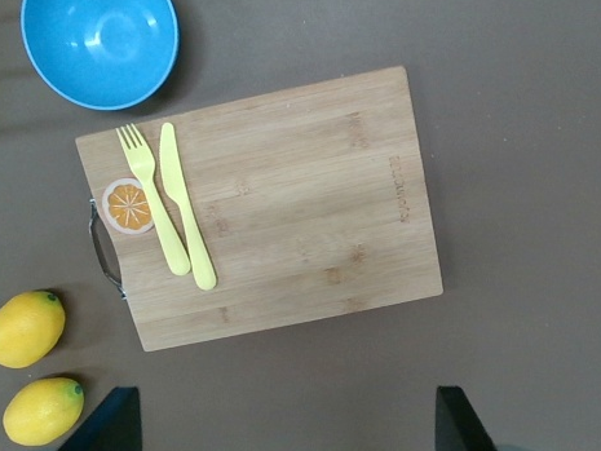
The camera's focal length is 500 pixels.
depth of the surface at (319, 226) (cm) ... 50.9
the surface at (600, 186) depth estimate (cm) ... 50.0
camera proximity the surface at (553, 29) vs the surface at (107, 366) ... surface at (553, 29)
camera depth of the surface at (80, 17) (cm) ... 46.1
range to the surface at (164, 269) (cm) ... 52.7
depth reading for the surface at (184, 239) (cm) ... 51.6
